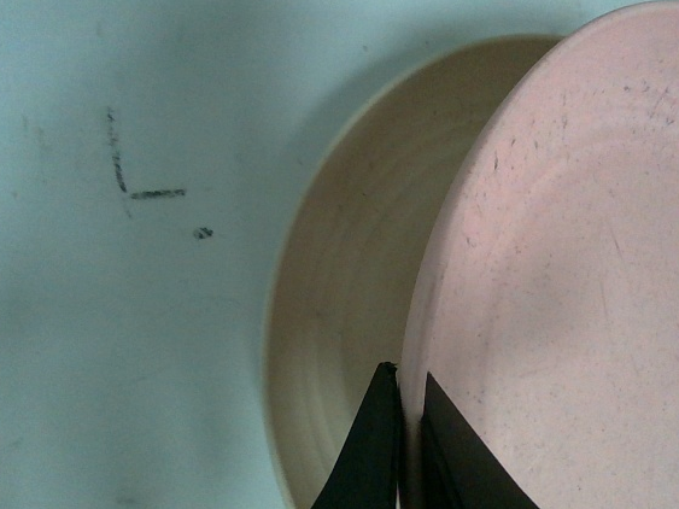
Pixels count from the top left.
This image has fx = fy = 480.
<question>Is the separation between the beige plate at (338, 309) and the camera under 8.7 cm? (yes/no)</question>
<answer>no</answer>
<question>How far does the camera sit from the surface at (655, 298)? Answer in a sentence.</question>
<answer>In this image, the depth of the surface at (655, 298) is roughly 14.8 cm.</answer>
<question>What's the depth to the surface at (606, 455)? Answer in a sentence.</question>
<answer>From the lens, the surface at (606, 455) is about 13.5 cm away.</answer>
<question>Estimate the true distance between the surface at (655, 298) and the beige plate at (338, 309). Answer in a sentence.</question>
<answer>Between the surface at (655, 298) and the beige plate at (338, 309), the distance is 10.0 cm.</answer>
